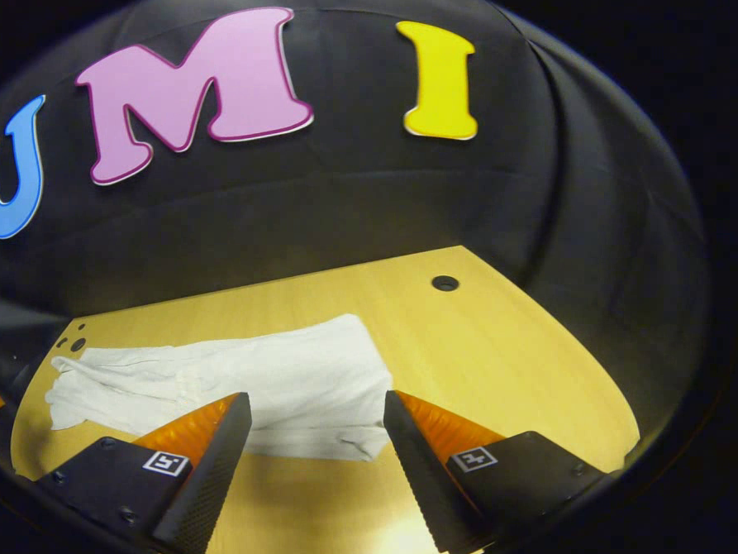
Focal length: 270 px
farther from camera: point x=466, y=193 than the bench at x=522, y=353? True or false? true
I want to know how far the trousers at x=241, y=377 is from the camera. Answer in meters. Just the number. 0.307
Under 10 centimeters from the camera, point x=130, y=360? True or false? false
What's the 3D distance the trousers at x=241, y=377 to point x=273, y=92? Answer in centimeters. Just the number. 46.4
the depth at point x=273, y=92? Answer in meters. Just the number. 0.273
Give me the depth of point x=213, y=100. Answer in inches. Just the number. 9.7
